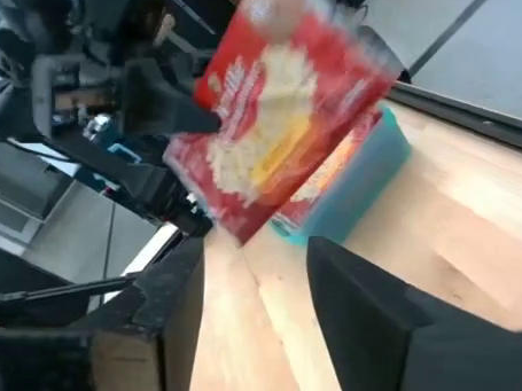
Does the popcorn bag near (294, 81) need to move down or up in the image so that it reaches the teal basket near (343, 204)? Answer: down
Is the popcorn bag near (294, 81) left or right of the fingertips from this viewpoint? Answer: right
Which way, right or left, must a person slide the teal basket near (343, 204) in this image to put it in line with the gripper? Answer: left
